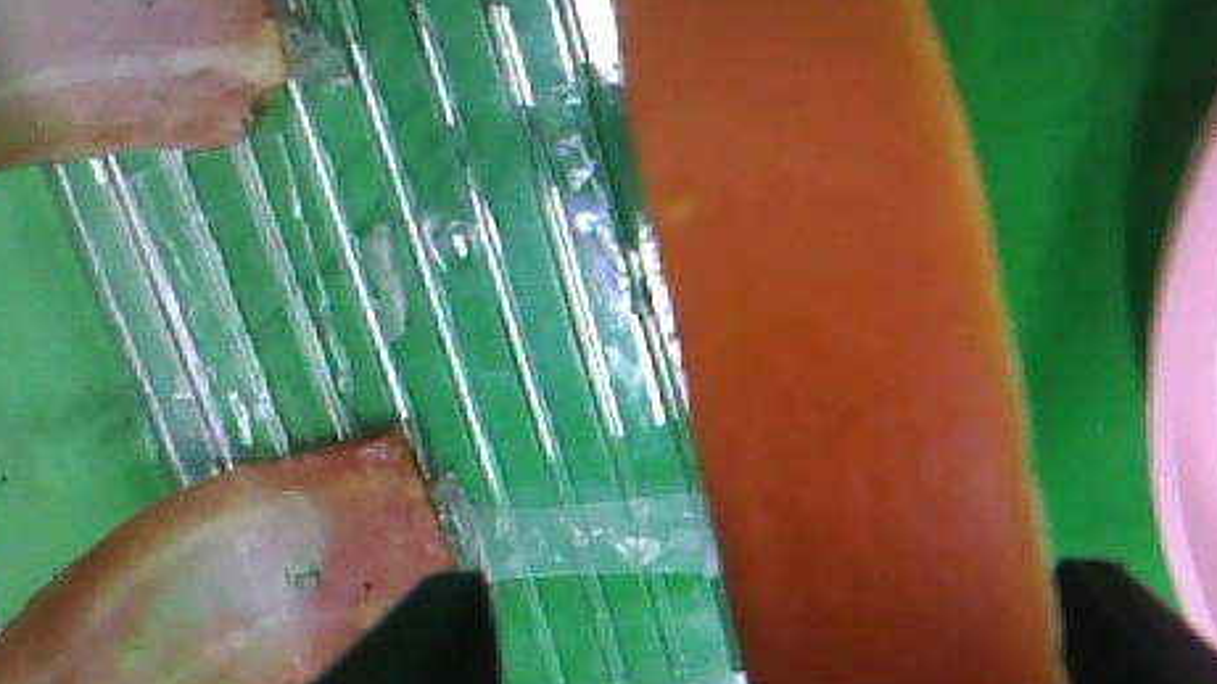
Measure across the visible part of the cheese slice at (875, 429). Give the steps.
Physical size ≈ 1.8 cm
Opposite edges: (704, 465), (1022, 400)
Size in pixels = √((1022 − 704)² + (465 − 400)²) = 325 px
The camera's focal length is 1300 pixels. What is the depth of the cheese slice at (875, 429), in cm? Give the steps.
Distance = focal length × physical size / size in pixels = 1300 × 1.8 / 325 = 7.2 cm
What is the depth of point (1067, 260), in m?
0.204
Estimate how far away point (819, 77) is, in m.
0.078
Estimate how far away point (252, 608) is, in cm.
22.3
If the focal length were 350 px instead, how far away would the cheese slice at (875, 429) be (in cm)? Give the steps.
Distance = focal length × physical size / size in pixels = 350 × 1.8 / 325 = 1.9 cm
